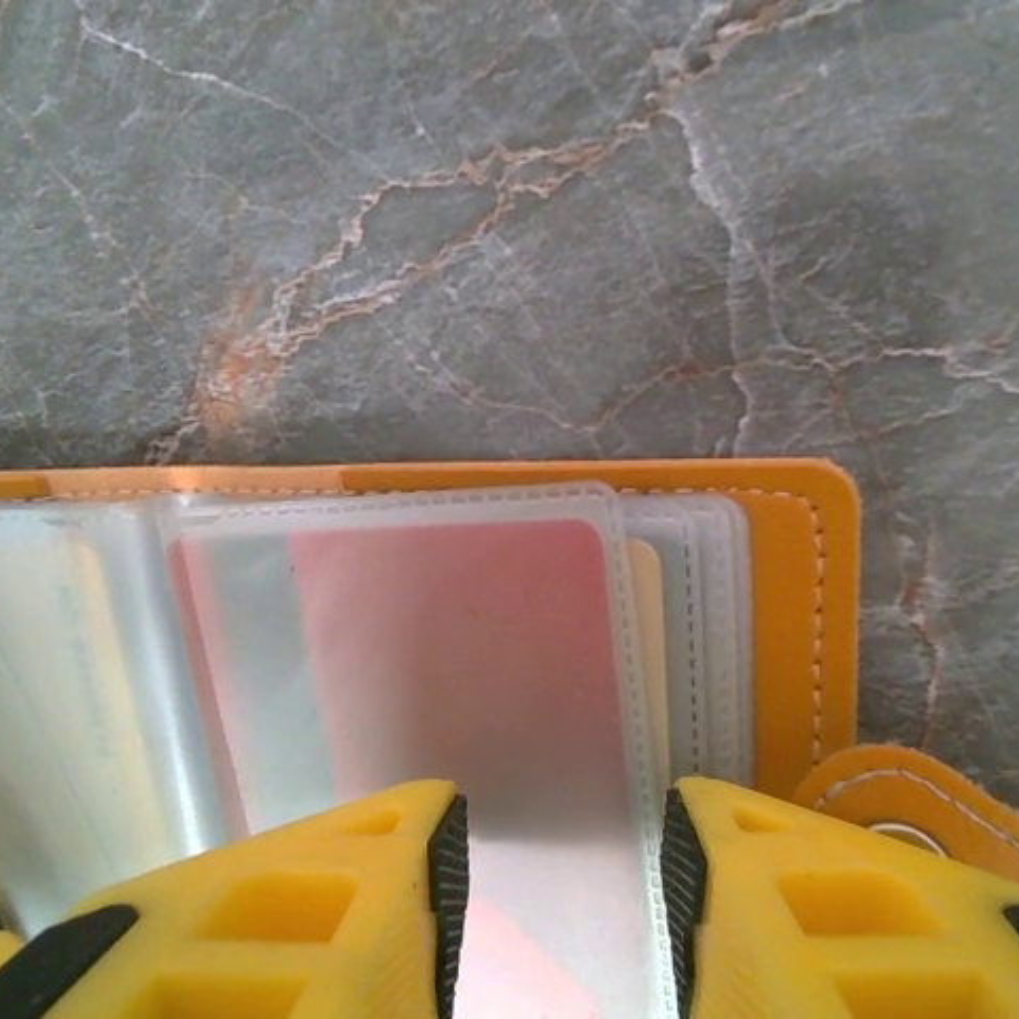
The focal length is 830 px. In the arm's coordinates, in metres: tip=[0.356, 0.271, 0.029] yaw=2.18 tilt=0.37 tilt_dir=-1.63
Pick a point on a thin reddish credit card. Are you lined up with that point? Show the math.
Thin reddish credit card: at (448, 637)
Going straight down, the gripper lands at: (576, 794)
Gap right in the picture ≈ -0.015 m
Gap up in the picture ≈ 0.019 m
Picture right, in the arm's axes = (cos(yaw), sin(yaw)) = (cos(2.18), sin(2.18)) = (-0.572, 0.820)
Picture up, in the arm's axes = (-sin(yaw), cos(yaw)) = (-0.820, -0.572)
Move = gap right · picture right + gap up · picture up = -0.015 · (-0.572, 0.820) + 0.019 · (-0.820, -0.572) = (-0.007, -0.023) m
Goal = tip + move = (0.356, 0.271) + (-0.007, -0.023) = (0.349, 0.248) m
Length of the move = √((-0.007)² + (-0.023)²) = 0.024 m
Lined up (within 0.02 m)? 0.024 ≥ 0.02, so no
